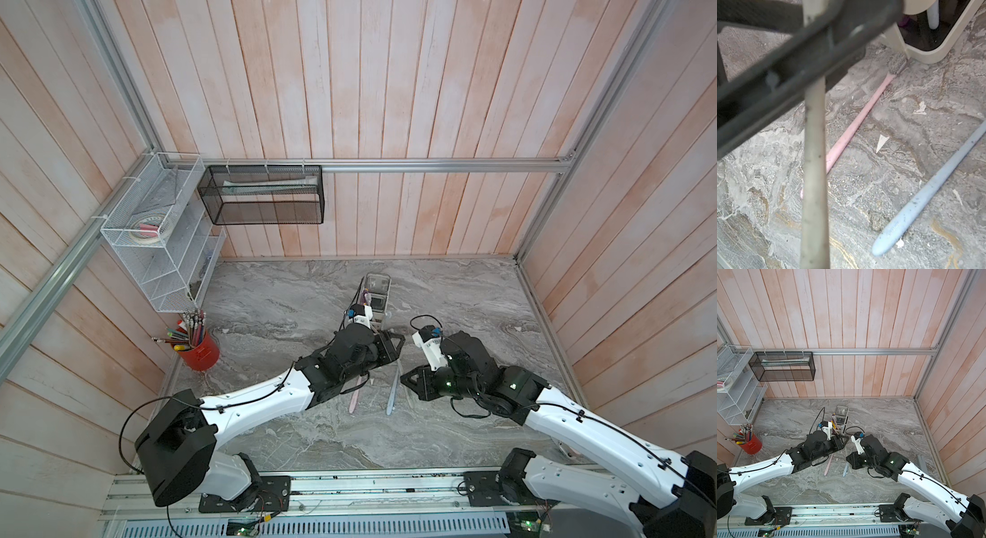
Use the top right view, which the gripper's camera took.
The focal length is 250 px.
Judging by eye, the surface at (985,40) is 10.2 inches from the camera.
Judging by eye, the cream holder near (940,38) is 10.2 inches from the camera.
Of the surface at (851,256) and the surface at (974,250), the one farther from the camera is the surface at (851,256).
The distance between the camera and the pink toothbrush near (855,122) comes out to 11.5 inches.
